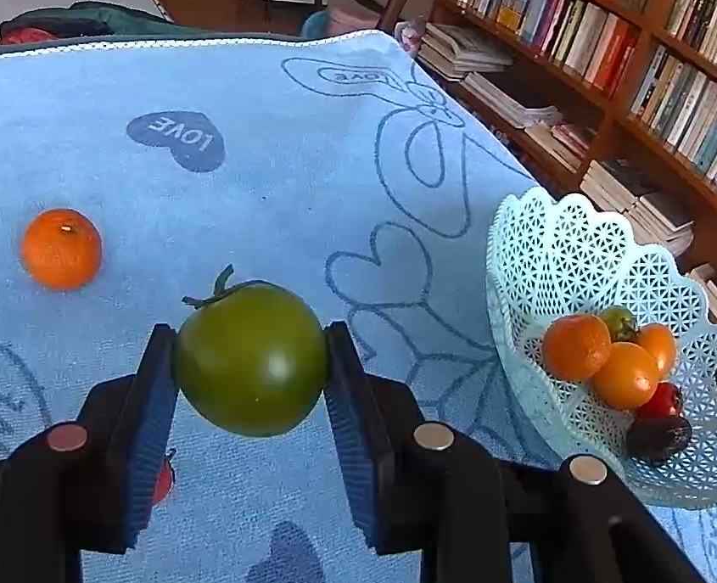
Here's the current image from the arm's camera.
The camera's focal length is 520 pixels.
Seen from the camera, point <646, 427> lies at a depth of 248 millimeters.
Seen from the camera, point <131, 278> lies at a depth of 244 millimeters.
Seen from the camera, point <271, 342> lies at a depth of 109 millimeters.
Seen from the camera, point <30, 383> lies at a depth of 189 millimeters.
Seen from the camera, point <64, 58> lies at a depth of 360 millimeters.
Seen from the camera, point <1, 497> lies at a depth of 59 millimeters.
